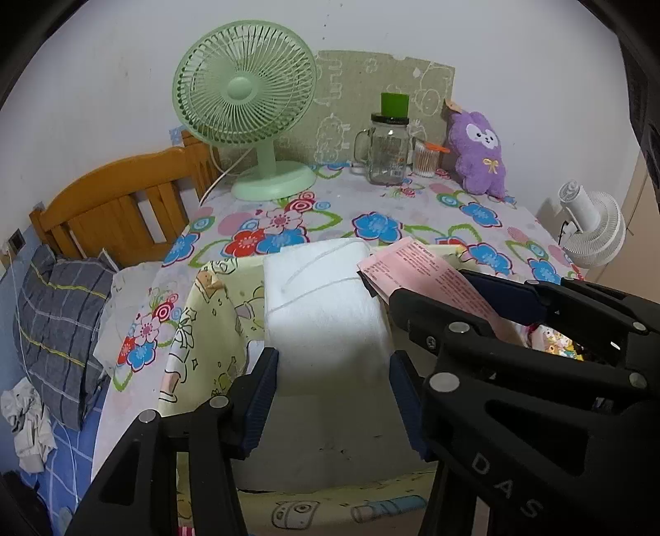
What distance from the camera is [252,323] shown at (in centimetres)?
19.6

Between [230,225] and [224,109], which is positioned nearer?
[224,109]

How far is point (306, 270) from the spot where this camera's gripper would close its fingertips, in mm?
49

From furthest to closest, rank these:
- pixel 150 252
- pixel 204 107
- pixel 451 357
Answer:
pixel 150 252
pixel 204 107
pixel 451 357

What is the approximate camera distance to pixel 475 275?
0.12 m

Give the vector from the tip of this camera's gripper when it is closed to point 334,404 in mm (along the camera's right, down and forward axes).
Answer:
(2, 55, 51)

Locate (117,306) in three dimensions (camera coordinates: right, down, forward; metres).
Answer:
(-0.435, 0.036, 0.375)

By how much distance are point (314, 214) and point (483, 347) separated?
0.36m

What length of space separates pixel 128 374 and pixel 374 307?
0.26 meters

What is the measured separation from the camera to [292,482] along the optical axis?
139mm

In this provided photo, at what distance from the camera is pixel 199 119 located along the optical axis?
275mm

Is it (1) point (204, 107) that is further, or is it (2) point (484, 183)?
(2) point (484, 183)

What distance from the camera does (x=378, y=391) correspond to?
0.19 metres

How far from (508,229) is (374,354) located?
41.4 centimetres

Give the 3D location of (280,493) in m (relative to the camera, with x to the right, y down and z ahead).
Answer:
(-0.034, 0.135, 0.124)

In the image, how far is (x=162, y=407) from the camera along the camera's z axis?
3.57 inches

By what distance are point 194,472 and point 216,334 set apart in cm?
12.3

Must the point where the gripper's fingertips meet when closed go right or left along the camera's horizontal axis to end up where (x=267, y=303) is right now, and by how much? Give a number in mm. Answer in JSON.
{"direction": "left", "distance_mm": 36}

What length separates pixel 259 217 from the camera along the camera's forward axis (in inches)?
15.14

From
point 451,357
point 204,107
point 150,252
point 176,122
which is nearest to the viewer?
point 451,357

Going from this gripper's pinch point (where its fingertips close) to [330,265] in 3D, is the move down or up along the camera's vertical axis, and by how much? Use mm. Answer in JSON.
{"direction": "up", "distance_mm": 48}

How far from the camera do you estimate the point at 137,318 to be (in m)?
0.24

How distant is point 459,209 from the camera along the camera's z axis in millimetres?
406

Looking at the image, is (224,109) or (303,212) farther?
(303,212)

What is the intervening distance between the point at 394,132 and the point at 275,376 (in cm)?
44.6

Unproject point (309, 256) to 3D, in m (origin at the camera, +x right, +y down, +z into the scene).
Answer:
(-0.013, -0.018, 0.148)

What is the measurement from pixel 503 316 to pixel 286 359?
108mm
